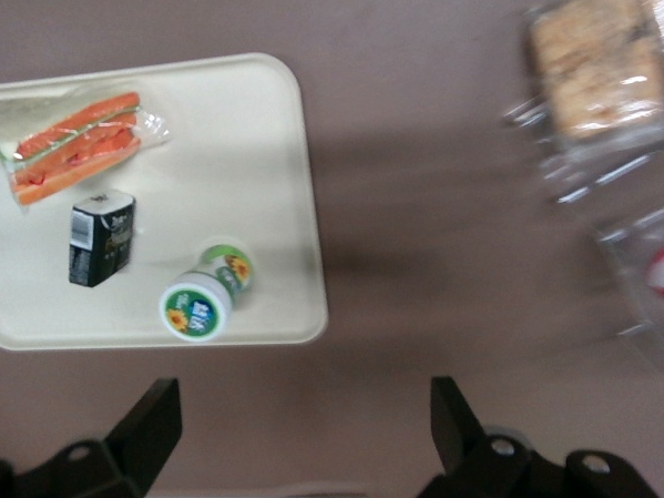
[INFO] lateral correction for the tray located at <276, 168>: Left.
[INFO] required lateral move for the small black box located at <100, 237>: Left.
[INFO] the sandwich located at <75, 146> sideways correction: 18.5 cm left.
[INFO] sideways move to the green gum located at <206, 296>: 9.1 cm left.
[INFO] jaw tips to the small black box located at <100, 237> forward along the tool axis: 20.3 cm.
